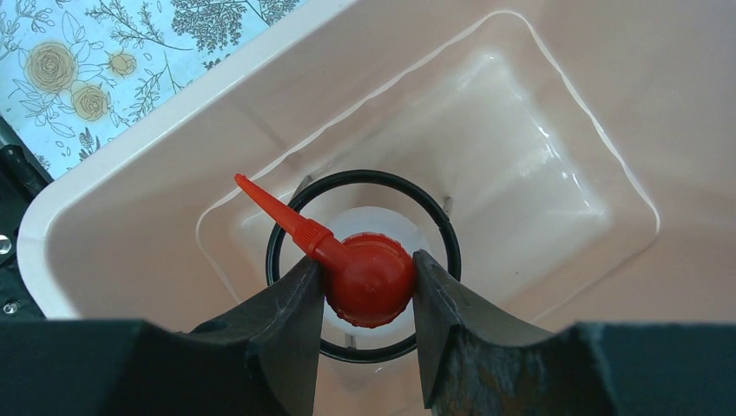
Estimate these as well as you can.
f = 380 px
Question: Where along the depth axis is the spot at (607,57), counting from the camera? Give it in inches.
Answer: 8 in

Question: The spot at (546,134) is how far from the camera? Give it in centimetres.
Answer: 28 cm

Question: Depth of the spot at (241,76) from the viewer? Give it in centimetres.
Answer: 14 cm

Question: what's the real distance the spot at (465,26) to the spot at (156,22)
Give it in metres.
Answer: 0.23 m

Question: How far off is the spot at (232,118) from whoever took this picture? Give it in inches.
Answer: 6 in

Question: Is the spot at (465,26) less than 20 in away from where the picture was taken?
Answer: yes

